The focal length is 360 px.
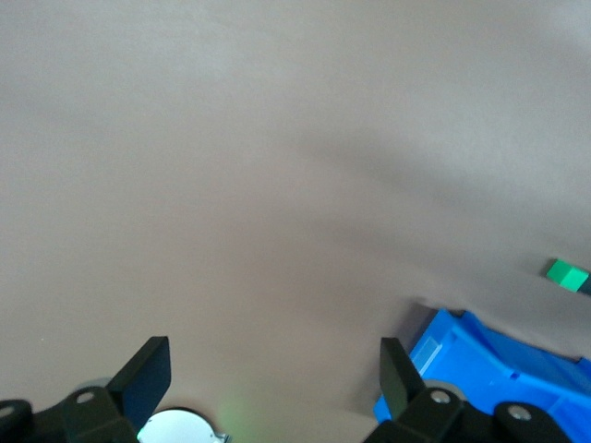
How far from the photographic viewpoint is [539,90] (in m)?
0.499

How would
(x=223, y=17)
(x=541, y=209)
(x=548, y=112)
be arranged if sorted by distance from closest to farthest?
1. (x=223, y=17)
2. (x=548, y=112)
3. (x=541, y=209)

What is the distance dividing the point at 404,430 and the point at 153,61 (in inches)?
20.62

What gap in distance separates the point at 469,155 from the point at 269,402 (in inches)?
21.95

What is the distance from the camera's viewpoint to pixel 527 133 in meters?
0.519

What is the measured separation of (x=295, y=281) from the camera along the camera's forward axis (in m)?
0.589

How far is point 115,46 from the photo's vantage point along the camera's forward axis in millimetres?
470

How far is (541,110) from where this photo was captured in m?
0.508

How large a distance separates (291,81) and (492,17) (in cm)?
27.6

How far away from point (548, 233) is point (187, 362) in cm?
65.0

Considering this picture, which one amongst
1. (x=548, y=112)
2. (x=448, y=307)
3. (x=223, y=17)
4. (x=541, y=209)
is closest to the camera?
(x=223, y=17)

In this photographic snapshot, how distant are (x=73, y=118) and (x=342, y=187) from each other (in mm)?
396

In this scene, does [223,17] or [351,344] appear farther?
[351,344]

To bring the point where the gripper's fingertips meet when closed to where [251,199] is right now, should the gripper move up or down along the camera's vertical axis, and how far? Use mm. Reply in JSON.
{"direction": "up", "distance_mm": 101}

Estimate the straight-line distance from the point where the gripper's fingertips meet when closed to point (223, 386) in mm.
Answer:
563

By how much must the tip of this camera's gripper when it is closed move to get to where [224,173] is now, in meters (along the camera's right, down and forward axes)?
(-0.098, -0.138, 0.364)

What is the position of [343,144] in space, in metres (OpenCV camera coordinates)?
(0.066, -0.117, 0.517)

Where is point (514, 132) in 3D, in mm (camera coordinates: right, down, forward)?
(316, -136, 518)

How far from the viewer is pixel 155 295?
594 mm

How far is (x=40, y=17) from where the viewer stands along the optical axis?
18.04 inches

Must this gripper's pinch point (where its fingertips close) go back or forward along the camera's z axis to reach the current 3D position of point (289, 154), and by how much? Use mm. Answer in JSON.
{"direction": "forward", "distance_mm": 357}

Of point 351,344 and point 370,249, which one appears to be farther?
point 351,344

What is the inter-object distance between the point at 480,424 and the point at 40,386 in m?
0.800

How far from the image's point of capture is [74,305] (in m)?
0.598

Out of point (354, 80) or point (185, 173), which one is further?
point (185, 173)

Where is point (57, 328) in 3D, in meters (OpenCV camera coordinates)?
(-0.415, 0.177, 0.612)

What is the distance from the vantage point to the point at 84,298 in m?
0.594
